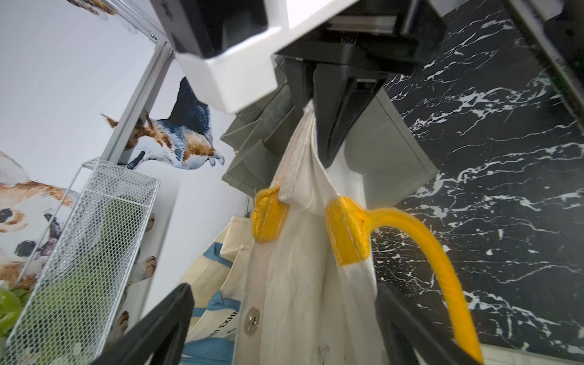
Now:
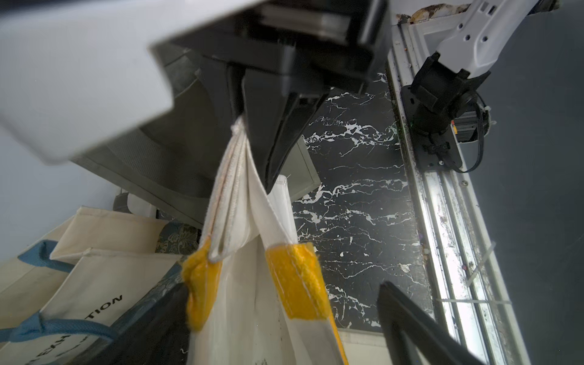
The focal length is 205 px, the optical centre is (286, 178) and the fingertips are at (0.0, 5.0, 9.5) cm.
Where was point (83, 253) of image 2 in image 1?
[239, 248]
